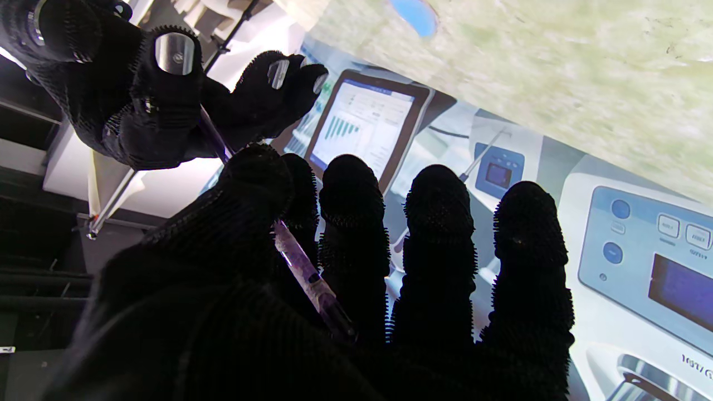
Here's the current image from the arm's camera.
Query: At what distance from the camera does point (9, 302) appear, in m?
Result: about 2.284m
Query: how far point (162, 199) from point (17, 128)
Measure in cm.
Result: about 139.8cm
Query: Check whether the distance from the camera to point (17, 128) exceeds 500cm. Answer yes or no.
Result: no
